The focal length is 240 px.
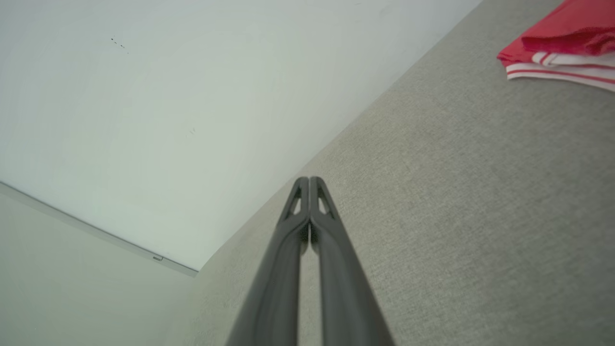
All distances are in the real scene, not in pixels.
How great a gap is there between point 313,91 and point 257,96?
0.480 ft

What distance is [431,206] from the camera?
0.200 m

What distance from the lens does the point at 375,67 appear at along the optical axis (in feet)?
1.864

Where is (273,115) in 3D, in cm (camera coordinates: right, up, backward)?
(-9.1, 15.1, -64.4)

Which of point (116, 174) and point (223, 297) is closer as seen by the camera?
point (223, 297)

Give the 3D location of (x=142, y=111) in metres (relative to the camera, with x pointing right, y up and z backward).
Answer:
(-0.459, 0.165, -0.651)

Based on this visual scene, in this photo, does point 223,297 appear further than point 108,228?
No

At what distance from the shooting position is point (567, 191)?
13.6 cm

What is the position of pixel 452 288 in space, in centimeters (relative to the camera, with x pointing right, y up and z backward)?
(9.9, -8.0, -15.7)

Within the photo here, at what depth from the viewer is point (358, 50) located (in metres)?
0.548

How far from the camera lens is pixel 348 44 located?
0.542 metres

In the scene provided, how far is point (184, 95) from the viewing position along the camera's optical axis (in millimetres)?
621

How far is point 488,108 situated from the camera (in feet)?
0.694

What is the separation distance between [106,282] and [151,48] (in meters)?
0.886

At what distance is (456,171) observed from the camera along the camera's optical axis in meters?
0.200

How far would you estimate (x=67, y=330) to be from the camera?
0.743 metres

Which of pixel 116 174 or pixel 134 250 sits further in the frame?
pixel 134 250

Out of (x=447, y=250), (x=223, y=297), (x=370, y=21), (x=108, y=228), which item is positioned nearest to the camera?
(x=447, y=250)

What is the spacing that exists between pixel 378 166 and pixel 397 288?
5.49 inches

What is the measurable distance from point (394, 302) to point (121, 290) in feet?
3.704

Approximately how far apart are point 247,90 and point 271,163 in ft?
0.743

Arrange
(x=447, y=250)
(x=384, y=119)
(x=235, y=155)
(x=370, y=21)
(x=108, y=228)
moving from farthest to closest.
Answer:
(x=108, y=228) > (x=235, y=155) > (x=370, y=21) > (x=384, y=119) > (x=447, y=250)

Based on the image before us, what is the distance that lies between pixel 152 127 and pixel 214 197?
290 mm
